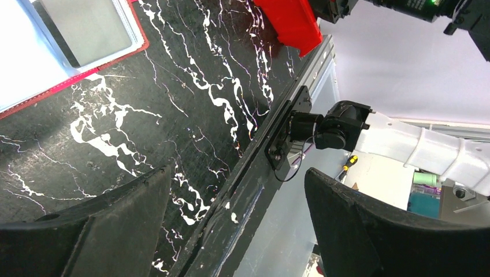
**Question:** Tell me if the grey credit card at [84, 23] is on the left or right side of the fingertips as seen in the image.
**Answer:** left

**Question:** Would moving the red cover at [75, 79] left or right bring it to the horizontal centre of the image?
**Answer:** right

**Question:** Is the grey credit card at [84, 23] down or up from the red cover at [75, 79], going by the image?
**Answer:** up

